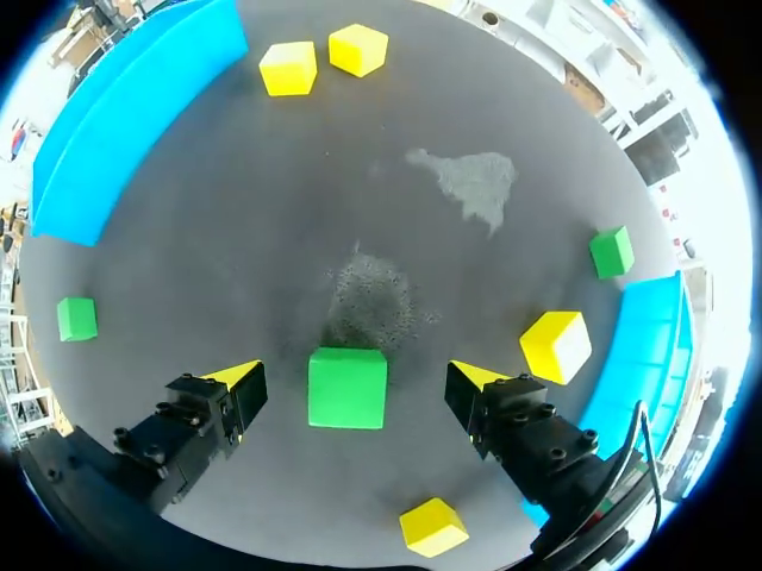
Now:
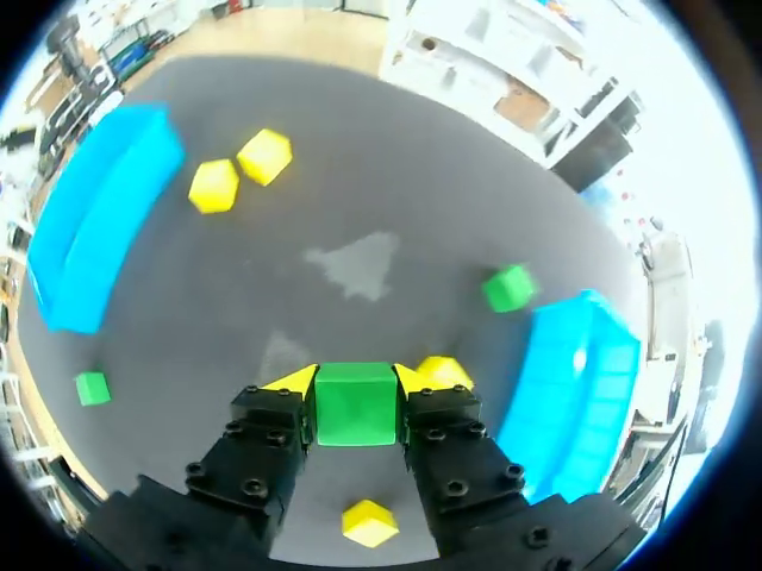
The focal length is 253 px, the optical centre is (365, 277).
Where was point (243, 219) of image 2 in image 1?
[324, 108]
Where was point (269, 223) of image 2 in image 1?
[359, 115]
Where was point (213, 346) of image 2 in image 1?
[253, 267]
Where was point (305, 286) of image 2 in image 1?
[408, 194]
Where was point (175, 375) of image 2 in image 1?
[186, 309]
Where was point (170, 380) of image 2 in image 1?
[177, 316]
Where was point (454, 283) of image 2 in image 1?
[567, 232]
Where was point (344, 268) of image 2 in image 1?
[459, 182]
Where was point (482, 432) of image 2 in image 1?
on the gripper
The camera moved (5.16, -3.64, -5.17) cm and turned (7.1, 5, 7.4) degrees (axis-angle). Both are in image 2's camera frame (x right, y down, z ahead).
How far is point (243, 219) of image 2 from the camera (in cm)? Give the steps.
Same point in image 1: (324, 108)
Lens distortion: too large to triangulate
Depth: about 19.3 cm
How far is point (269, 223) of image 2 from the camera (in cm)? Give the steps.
Same point in image 1: (359, 115)
Lens distortion: too large to triangulate
Depth: about 19.4 cm
